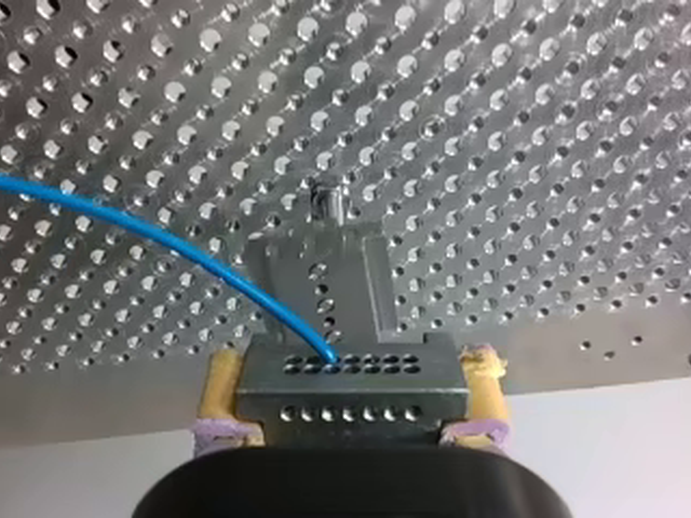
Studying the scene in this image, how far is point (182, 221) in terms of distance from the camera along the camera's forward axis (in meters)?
0.327

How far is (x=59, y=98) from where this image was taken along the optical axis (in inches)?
11.31

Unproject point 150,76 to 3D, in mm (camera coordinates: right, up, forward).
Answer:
(-85, 79, 285)

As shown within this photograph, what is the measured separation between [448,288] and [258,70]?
0.506 feet

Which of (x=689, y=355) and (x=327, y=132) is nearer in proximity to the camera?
(x=327, y=132)

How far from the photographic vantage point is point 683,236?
1.135 ft

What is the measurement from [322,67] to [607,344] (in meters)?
0.237

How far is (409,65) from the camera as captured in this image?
0.946 ft

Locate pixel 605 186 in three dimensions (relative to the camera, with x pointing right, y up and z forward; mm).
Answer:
(130, 36, 326)

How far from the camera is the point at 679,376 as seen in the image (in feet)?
1.339

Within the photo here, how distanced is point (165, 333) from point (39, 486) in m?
0.193

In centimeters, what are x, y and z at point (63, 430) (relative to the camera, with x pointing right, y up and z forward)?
(-17.8, -10.8, 40.9)

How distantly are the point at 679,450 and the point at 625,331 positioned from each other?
0.567ft

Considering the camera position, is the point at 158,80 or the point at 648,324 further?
the point at 648,324

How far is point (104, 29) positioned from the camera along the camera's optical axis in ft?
0.895

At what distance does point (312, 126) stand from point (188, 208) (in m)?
0.075

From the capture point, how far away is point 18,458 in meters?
0.475

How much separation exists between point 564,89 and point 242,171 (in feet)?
0.502

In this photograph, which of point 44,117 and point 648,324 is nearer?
point 44,117

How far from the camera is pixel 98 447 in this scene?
47.5 centimetres

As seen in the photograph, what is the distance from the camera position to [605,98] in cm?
30.0
